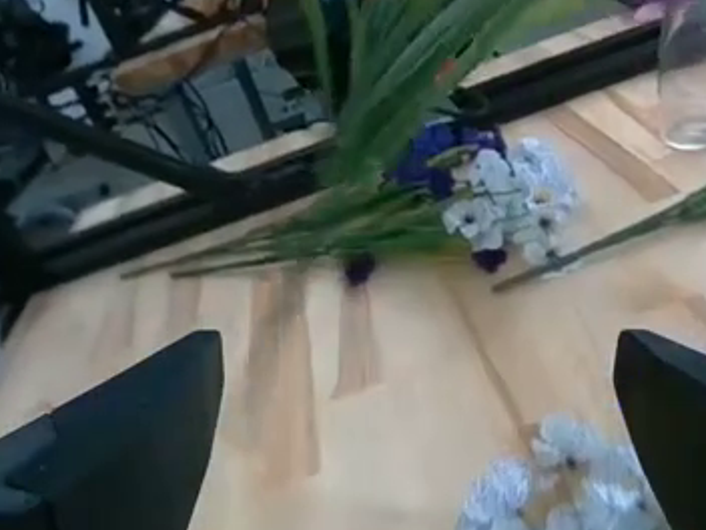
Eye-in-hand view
Prompt: What's the range from the camera to the spot at (472, 328)?
Response: 0.383 m.

Prompt: Need to know if the spot at (335, 284) is further from the camera than the spot at (520, 510).
Response: Yes.

Prompt: How far off is the spot at (23, 466) from whoever took this picture?
Response: 0.064 m.

Prompt: Measured from the camera, is the spot at (147, 318) farther than the spot at (688, 41)?
Response: Yes.

Prompt: Find the depth of the spot at (566, 512).
Response: 0.227 m.

